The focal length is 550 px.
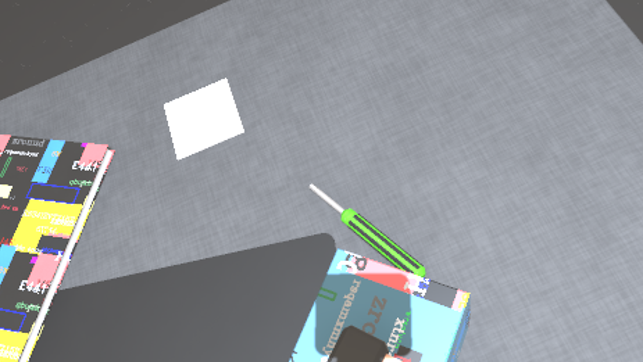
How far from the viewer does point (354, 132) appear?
44.7 cm

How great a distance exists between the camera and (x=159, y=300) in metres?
0.423

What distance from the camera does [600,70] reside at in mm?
418

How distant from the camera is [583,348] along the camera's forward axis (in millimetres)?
335

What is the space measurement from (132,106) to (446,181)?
295mm

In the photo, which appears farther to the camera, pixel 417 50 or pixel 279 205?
pixel 417 50

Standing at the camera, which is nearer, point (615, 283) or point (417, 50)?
point (615, 283)

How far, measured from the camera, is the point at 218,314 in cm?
40.6

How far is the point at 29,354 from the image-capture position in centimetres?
42.9

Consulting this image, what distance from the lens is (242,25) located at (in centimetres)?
52.8

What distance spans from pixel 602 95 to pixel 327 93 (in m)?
0.220

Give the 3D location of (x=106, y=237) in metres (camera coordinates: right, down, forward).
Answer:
(-0.175, 0.047, 0.460)

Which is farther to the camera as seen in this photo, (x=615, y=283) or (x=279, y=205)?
(x=279, y=205)

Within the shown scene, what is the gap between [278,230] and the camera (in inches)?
16.73

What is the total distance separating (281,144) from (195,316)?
0.152 m

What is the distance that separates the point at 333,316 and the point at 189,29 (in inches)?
13.91

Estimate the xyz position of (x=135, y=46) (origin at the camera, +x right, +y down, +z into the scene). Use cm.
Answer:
(-17.9, -13.0, 54.9)
